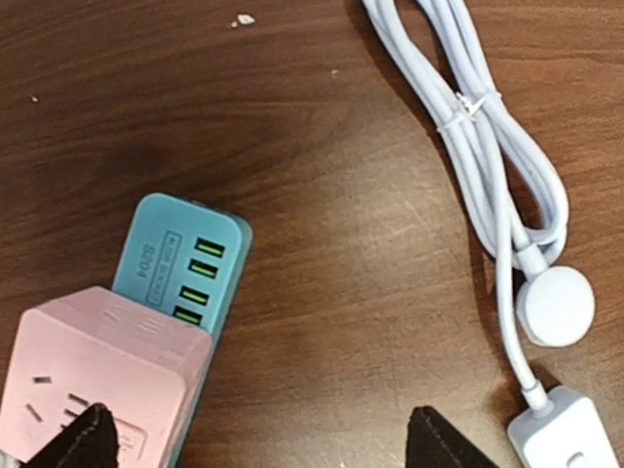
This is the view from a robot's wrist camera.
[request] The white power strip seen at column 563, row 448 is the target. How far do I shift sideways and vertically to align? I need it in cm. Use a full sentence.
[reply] Before approaching the white power strip seen at column 563, row 448, the arm must first move 15.1 cm to the right and 9.7 cm down.
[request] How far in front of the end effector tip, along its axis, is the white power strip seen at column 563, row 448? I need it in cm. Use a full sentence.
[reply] The forward offset of the white power strip seen at column 563, row 448 from the gripper's fingertips along the tool axis is 4.0 cm.
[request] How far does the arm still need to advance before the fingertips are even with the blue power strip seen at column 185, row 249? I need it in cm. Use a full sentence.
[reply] For the fingertips to be even with the blue power strip seen at column 185, row 249, the arm must advance 10.2 cm.
